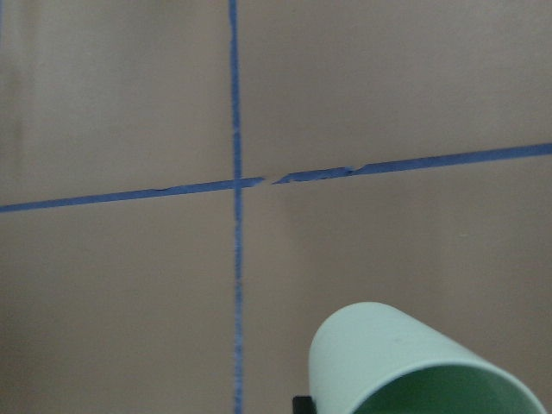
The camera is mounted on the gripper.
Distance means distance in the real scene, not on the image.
need distance pixel (517, 47) to pixel (449, 109)
Round it. Don't use digits. Three inches.
Is pixel (9, 166) in front of pixel (522, 61), as seen from the camera? No.
distance from camera to pixel (517, 47)? Round it. Don't use digits. Fourteen inches.
is pixel (39, 395) behind pixel (333, 272) depth-wise Yes.
What distance is pixel (449, 109) from the camera at? Round it. Don't use digits. Fifteen inches.
How far does the camera sit from pixel (405, 246)? Round it. Don't use digits. Fifteen inches.
Distance, pixel (39, 395) to pixel (522, 61)? Round it. Don't use digits. Twenty-six inches.
Let me check the distance from pixel (405, 246) to pixel (9, 166). Round it. Don't use digits. Twenty-two inches.
